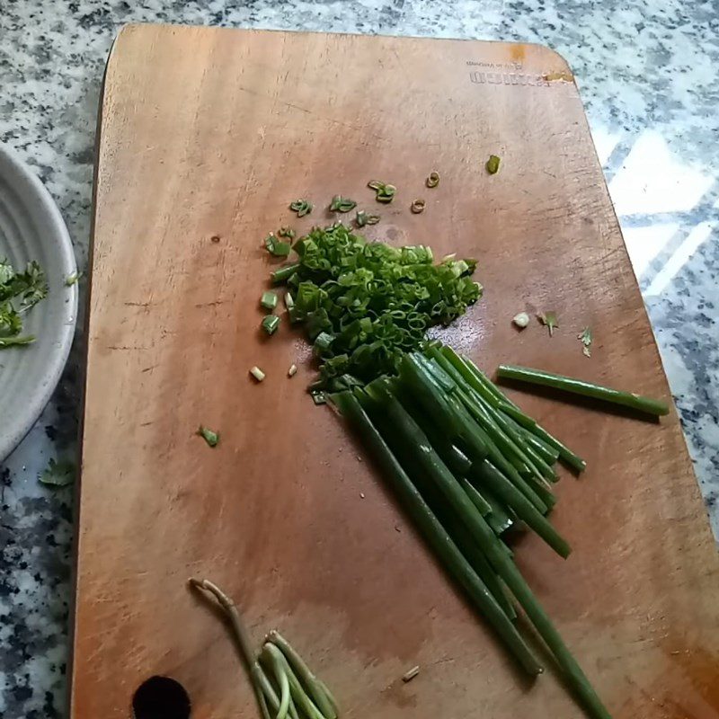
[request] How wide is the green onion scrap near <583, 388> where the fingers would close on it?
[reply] approximately 0.2 in
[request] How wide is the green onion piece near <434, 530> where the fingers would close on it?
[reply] approximately 0.3 in
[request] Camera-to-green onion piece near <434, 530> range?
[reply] approximately 20.3 in
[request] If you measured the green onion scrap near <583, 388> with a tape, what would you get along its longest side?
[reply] approximately 2.8 in
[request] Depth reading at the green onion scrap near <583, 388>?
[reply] approximately 22.0 in
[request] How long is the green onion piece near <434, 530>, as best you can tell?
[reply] approximately 5.1 in
